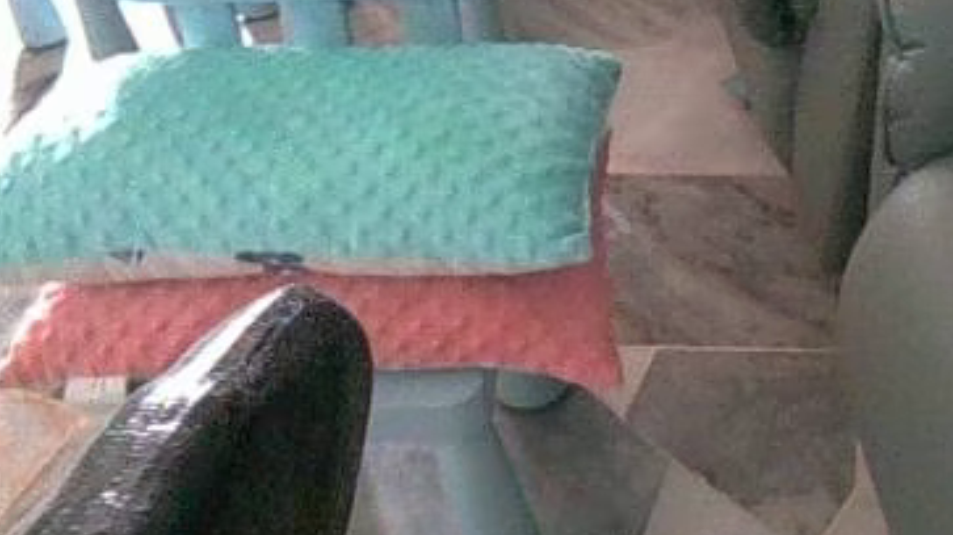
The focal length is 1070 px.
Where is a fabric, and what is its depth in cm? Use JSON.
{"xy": [544, 323], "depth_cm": 77.4}
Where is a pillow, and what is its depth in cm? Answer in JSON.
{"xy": [213, 161], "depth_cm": 74.5}
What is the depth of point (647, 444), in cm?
113.7
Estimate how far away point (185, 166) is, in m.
0.747
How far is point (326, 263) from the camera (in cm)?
73.3
